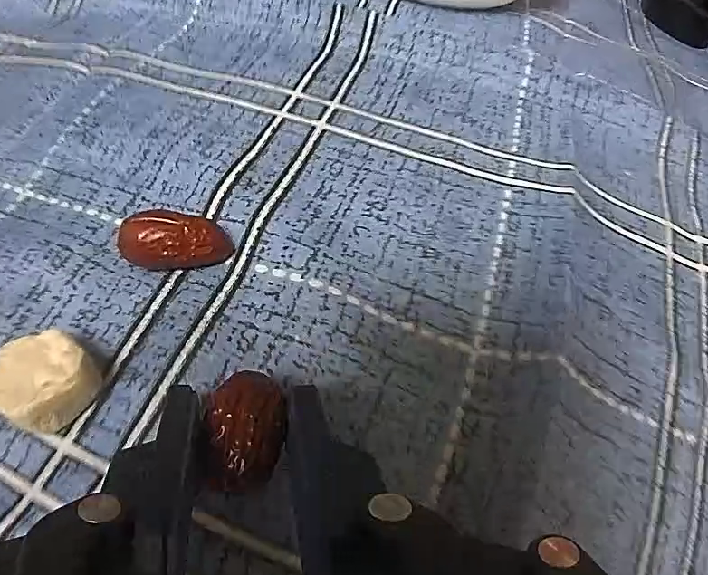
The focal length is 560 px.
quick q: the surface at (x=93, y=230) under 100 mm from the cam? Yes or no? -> no
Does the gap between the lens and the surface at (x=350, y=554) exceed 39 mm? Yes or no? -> yes
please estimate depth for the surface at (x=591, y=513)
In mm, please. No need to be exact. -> roughly 127 mm
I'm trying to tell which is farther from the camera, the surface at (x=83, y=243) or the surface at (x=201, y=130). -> the surface at (x=201, y=130)
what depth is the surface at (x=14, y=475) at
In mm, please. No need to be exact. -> roughly 113 mm
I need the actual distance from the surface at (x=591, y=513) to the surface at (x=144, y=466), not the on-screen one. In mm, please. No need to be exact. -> roughly 110 mm
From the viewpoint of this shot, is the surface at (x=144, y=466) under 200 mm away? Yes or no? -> yes
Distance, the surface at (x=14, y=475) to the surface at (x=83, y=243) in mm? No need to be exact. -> roughly 76 mm
